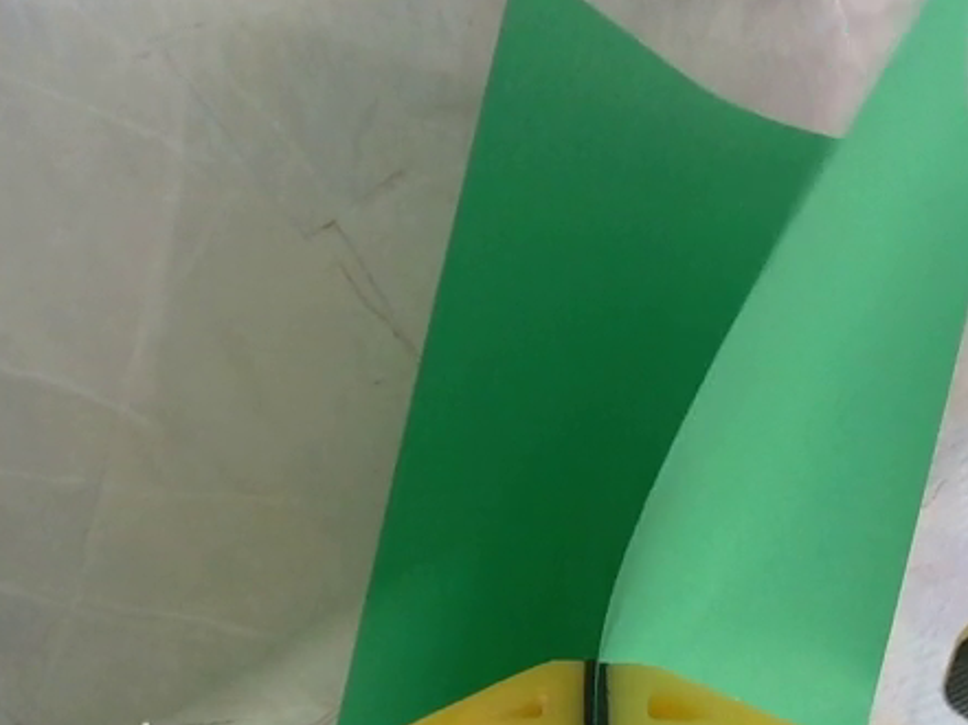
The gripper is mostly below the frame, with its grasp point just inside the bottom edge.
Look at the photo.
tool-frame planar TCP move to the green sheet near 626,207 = right 0.5 cm / up 4.0 cm
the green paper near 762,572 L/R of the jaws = right
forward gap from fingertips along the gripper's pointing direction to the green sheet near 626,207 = 5.8 cm
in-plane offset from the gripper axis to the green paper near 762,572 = right 3.6 cm / down 4.2 cm
